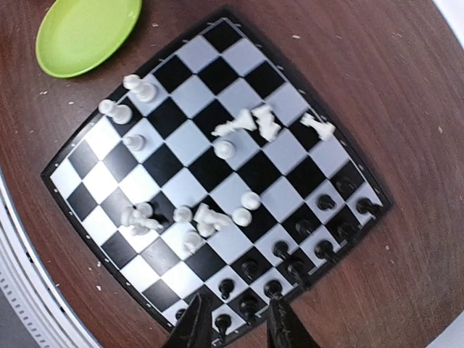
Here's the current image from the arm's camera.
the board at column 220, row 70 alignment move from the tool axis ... Left by 1.7 centimetres, up by 8.7 centimetres.
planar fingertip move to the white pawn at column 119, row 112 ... Left by 11.0 centimetres, up by 5.4 centimetres.
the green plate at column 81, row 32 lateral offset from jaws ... Left by 19.3 centimetres.
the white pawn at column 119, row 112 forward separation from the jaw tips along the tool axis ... 15.0 centimetres.
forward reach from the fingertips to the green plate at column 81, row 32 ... 21.5 centimetres.
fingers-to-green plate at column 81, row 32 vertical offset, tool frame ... Up by 15.3 centimetres.
